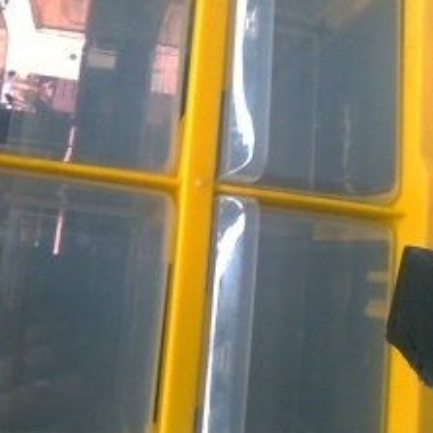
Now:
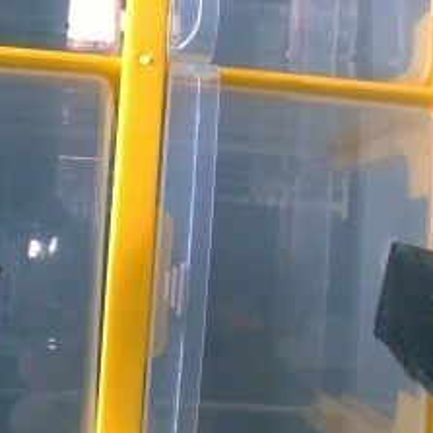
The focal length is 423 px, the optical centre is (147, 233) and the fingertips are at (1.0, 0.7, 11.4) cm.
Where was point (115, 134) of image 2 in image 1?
out of view
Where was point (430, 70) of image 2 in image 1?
[172, 163]
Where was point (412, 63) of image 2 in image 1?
[169, 157]
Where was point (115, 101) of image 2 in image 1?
out of view
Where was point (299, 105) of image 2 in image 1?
[56, 185]
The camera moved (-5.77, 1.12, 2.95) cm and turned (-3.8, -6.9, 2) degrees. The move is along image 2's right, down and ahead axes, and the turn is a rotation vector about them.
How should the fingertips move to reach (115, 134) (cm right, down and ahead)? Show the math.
Match in image 1: out of view, so can't triangulate
Depth ≈ 12.0 cm
Right of the camera = (x − centre x) × depth ÷ focal length = (115 − 147) × 12.0 ÷ 423 = -0.9 cm
Down from the camera = (y − centre y) × depth ÷ focal length = (134 − 233) × 12.0 ÷ 423 = -2.8 cm
Offset = (right, down, depth) − fingertips = (-0.9, -2.8, 12.0) − (1.0, 0.7, 11.4) = (-1.9, -3.5, 0.6) cm
If I closed now, would that point be between the fingertips? no
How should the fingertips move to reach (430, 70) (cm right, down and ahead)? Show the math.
Match in image 1: (172, 163)
Lens distortion: small
Without the rotation = (172, 163) rotated by (3.8, 6.9, -2) degrees = (221, 131)
Disparity in x = 221 − 430 = -209 px
Pixels from centre = 221 − 147 = 74 px
Depth = (focal length × move right − pixels from centre × move ahead) ÷ disparity = (423 × (-5.77) − 74 × 2.95) ÷ (-209) = (-2440.71 − 218.3) ÷ (-209) = -2659.01 ÷ (-209) = 12.7 cm
Right of the camera = (x − centre x) × depth ÷ focal length = (430 − 147) × 12.7 ÷ 423 = 8.5 cm
Down from the camera = (y − centre y) × depth ÷ focal length = (70 − 233) × 12.7 ÷ 423 = -4.9 cm
Offset = (right, down, depth) − fingertips = (8.5, -4.9, 12.7) − (1.0, 0.7, 11.4) = (7.5, -5.6, 1.3) cm
If I closed now, would that point be between the fingertips? no
